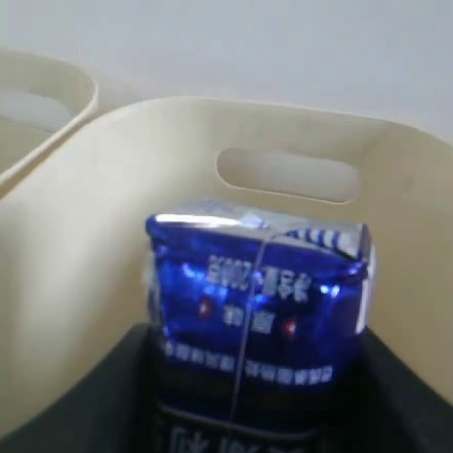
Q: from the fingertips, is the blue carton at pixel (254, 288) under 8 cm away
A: yes
